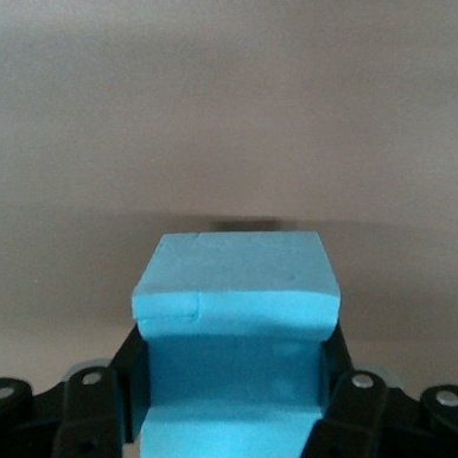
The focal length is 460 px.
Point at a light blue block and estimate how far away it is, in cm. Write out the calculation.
Position in the image: (236, 309)
Edges: (148, 345), (319, 345)
Span in the image = 319 - 148 = 171 px
Actual span ≈ 4.9 cm
Depth = focal length × actual span / span in the image = 460 × 4.9 / 171 = 13.2 cm
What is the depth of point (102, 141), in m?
0.194
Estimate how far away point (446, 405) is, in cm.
10.4
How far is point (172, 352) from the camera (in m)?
0.132
